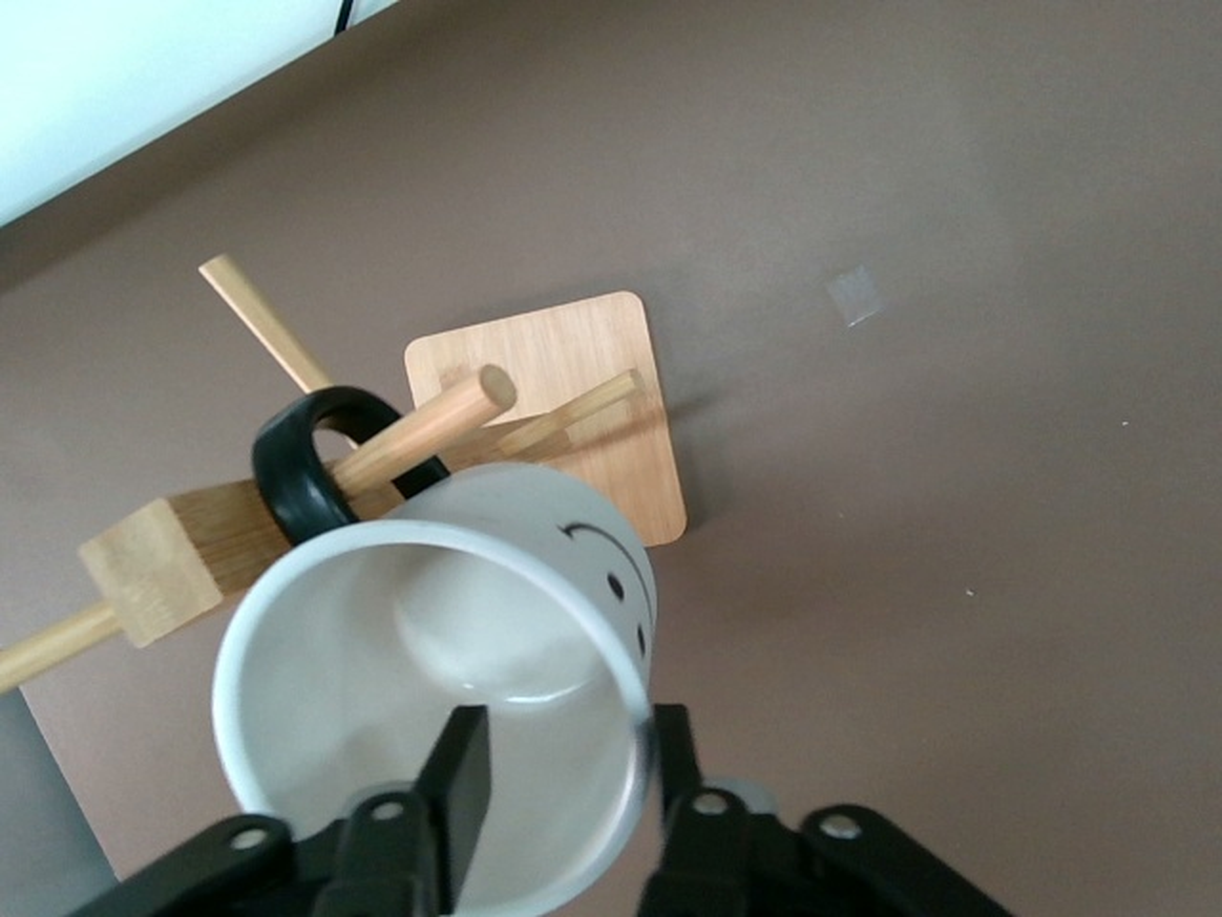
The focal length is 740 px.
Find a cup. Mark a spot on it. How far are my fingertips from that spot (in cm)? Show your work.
Where the fingertips would meet: pixel (570, 747), depth: about 16.4 cm
Cup: pixel (503, 593), depth: about 20.6 cm
Forward = object depth - fingertip depth = 20.6 - 16.4 = 4.2 cm
Right of the fingertips: about -2.1 cm
Down from the fingertips: about -2.7 cm
Straight-line distance = sqrt(forward^2 + right^2 + down^2) = sqrt(4.2^2 + (-2.1)^2 + (-2.7)^2) = 5.4 cm
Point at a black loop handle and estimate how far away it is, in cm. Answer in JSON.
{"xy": [308, 505], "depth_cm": 16.3}
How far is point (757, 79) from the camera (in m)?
0.438
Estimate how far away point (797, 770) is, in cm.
48.5
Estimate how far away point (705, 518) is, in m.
0.475
